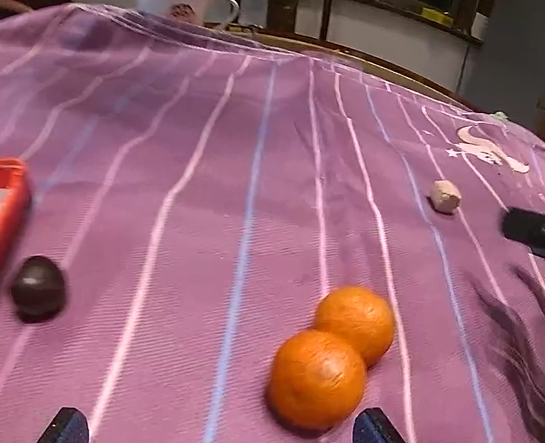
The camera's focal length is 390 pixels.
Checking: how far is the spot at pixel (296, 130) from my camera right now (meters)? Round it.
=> 0.32m
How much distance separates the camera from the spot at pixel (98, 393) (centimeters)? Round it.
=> 12cm
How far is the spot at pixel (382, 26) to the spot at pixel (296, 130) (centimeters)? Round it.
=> 152cm
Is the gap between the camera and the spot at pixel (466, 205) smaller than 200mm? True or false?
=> false
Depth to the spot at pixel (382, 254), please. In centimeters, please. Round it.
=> 22cm
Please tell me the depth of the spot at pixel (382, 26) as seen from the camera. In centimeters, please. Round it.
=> 151cm
